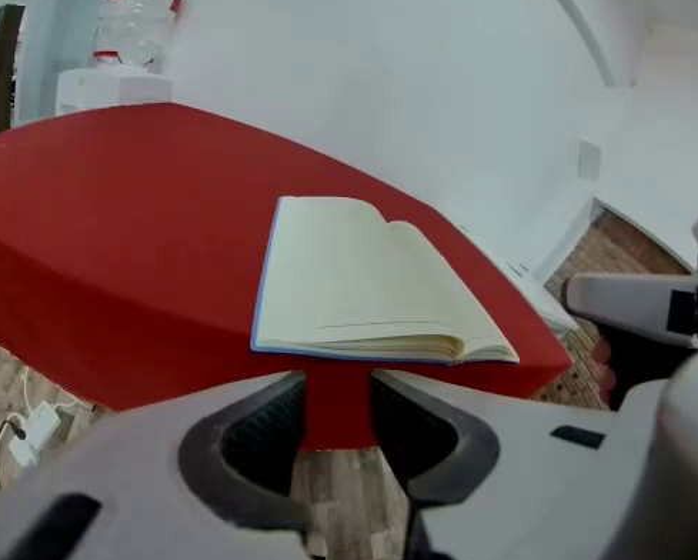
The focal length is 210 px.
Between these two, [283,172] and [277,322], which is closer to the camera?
[277,322]

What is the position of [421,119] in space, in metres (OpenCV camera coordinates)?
(0.288, -0.614, 0.687)

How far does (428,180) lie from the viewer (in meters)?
0.859

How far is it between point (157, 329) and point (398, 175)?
923 millimetres

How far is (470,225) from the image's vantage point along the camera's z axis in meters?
1.041

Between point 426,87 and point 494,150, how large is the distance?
442 millimetres

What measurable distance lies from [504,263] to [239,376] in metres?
1.019

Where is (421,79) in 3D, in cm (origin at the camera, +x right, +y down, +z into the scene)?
(27.7, -72.8, 58.6)

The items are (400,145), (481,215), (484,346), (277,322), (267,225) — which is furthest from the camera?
(481,215)

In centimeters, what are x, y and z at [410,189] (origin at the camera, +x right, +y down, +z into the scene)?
(27.0, -39.1, 87.3)

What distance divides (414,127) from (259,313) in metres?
0.902

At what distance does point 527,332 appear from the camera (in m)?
0.334

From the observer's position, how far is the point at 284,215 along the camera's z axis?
20.8 centimetres

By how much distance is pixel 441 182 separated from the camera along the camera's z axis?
0.869m

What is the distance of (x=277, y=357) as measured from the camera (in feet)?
0.400

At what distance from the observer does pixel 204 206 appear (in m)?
0.168

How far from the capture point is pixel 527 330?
0.338 meters

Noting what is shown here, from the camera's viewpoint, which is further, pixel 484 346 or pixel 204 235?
pixel 484 346

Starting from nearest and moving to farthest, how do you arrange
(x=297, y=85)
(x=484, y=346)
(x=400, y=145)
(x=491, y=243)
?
(x=484, y=346) → (x=297, y=85) → (x=400, y=145) → (x=491, y=243)

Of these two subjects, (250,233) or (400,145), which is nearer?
(250,233)

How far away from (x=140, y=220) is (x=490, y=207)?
1.297 m

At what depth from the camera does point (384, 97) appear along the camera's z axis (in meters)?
0.623

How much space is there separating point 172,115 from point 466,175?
3.651ft
